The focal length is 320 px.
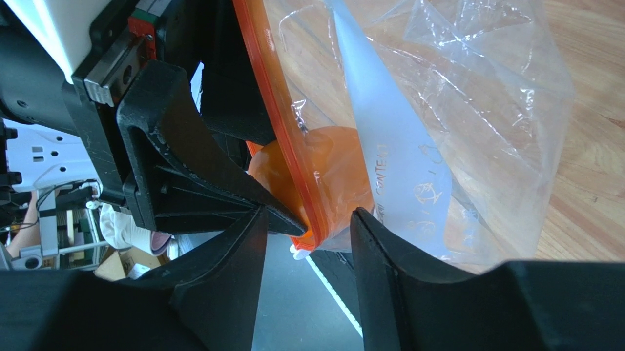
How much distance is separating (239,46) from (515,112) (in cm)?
26.2

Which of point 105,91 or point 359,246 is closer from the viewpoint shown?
point 105,91

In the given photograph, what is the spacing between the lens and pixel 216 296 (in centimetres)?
7.2

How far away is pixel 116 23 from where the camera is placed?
0.090 meters

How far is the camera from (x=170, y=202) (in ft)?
0.467

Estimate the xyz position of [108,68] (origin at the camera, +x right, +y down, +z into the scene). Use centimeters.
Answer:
(-5.7, -3.0, 8.8)

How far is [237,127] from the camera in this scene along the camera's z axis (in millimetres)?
190

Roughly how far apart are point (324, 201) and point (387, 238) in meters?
0.064

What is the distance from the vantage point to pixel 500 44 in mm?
288

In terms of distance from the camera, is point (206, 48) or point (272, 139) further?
point (272, 139)

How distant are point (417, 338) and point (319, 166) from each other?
0.104m

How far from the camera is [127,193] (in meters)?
0.125

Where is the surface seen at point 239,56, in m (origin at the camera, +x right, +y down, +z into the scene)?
(-0.032, -0.056, 0.148)

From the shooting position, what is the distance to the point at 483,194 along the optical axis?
1.025ft

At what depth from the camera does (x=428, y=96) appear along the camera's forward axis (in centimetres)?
32.9

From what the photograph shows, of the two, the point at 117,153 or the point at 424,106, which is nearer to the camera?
the point at 117,153

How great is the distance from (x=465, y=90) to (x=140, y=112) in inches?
12.03

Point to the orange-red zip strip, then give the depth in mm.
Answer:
(273, 102), 136 mm
